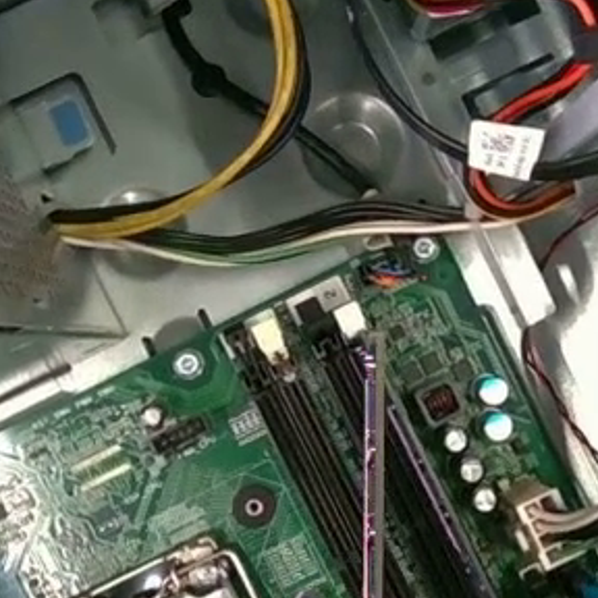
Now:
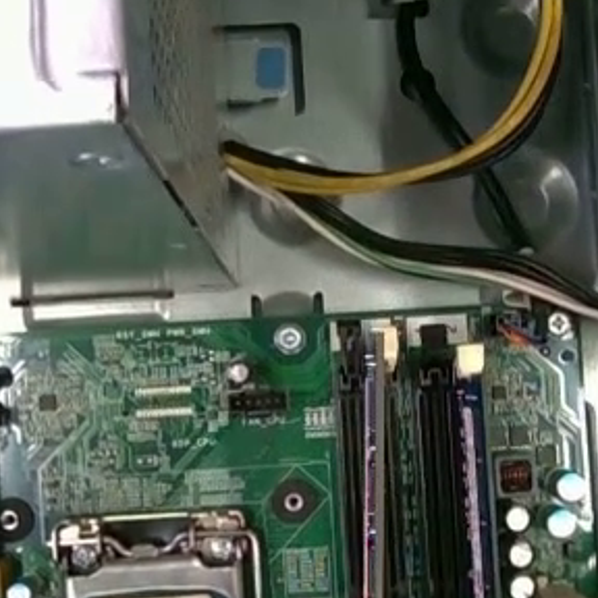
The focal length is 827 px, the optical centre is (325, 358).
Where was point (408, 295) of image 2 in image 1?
[280, 278]
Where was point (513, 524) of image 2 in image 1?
[454, 446]
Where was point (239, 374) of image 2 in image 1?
[153, 418]
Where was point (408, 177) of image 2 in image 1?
[220, 181]
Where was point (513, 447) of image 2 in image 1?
[430, 376]
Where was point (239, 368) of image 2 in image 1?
[150, 412]
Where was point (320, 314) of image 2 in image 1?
[209, 328]
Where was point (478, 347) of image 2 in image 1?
[355, 304]
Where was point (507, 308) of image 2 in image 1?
[373, 253]
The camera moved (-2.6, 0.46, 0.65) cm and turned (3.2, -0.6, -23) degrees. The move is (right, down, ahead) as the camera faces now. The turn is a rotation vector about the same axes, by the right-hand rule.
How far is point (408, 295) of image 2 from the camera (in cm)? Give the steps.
Same point in image 1: (280, 278)
Lens distortion: small
Without the rotation = (280, 278) rotated by (-3.2, 0.6, 23) degrees = (314, 314)
Shift in x = 314 − 408 = -94 px
Pixels from centre = 314 − 325 = -11 px
Depth = (focal length × move right − pixels from centre × move ahead) / shift = (827 × (-2.6) − (-11) × 0.65) / (-94) = (-2150.2 − (-7.15)) / (-94) = -2143.05 / (-94) = 22.8 cm
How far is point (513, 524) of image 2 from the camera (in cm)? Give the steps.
Same point in image 1: (454, 446)
Lens distortion: small
Without the rotation = (454, 446) rotated by (-3.2, 0.6, 23) degrees = (410, 538)
Shift in x = 410 − 513 = -103 px
Pixels from centre = 410 − 325 = 85 px
Depth = (focal length × move right − pixels from centre × move ahead) / shift = (827 × (-2.6) − 85 × 0.65) / (-103) = (-2150.2 − 55.25) / (-103) = -2205.45 / (-103) = 21.4 cm
